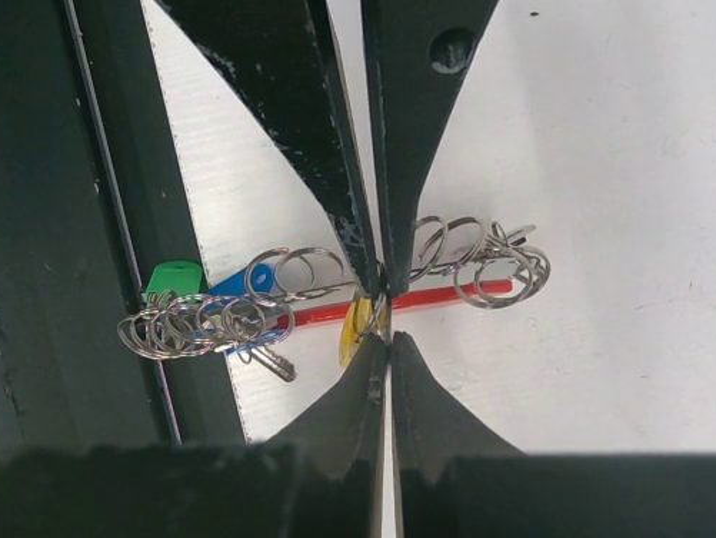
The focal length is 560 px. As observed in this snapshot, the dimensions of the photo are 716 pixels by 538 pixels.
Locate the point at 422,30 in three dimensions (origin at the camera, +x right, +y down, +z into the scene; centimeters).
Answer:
(1.0, -3.7, 8.6)

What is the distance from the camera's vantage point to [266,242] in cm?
26.3

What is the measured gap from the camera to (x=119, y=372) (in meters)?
0.26

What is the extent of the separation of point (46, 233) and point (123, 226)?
34mm

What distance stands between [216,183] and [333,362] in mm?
99

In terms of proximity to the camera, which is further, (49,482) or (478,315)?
(478,315)

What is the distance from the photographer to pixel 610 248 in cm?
25.7

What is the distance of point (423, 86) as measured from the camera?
0.10 meters

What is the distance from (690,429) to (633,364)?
0.04m

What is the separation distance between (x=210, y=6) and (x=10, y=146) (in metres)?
0.23

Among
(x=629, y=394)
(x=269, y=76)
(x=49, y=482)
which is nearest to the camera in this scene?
(x=49, y=482)

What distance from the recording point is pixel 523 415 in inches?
10.21

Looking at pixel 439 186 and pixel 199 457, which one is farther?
pixel 439 186

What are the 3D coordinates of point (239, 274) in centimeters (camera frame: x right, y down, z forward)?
(-5.4, 0.2, 26.0)

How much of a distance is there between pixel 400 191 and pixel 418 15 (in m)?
0.04

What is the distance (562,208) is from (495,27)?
0.09 meters

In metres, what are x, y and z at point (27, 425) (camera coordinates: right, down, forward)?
(-0.153, 0.072, 0.264)

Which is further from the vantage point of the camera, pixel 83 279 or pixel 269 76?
pixel 83 279

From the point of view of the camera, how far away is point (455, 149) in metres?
0.26

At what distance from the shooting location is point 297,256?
0.859ft

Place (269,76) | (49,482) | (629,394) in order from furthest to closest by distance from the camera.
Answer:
1. (629,394)
2. (269,76)
3. (49,482)

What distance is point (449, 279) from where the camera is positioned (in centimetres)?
25.9

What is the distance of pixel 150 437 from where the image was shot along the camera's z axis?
0.867 feet
